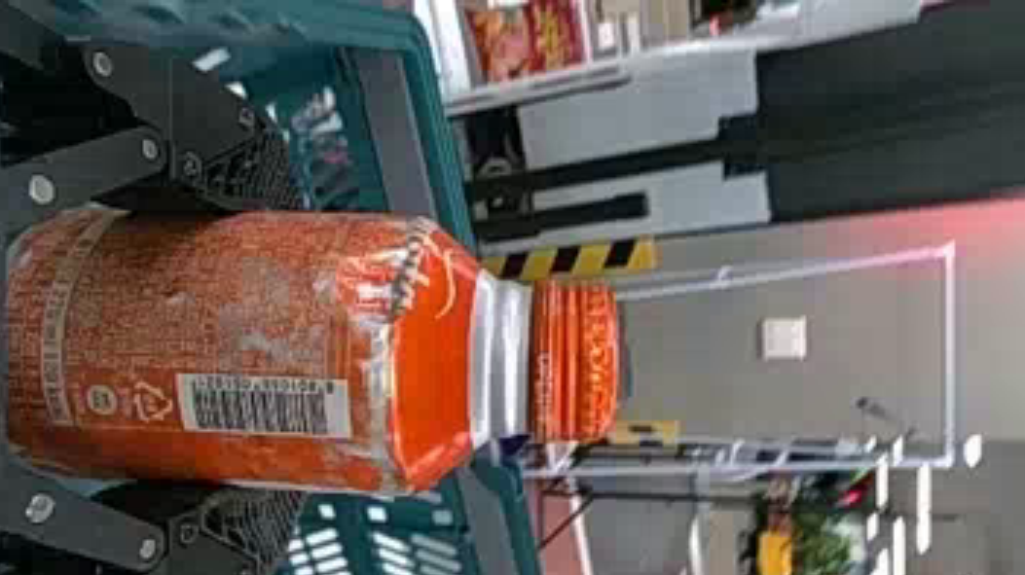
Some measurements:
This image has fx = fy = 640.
To place the ribbed orange cap at <576, 360> at the white-backed barcode, which direction across the image would it travel, left or right?
Left
Is the ribbed orange cap at <576, 360> wider than a width of 4 cm? Answer yes or no.
No
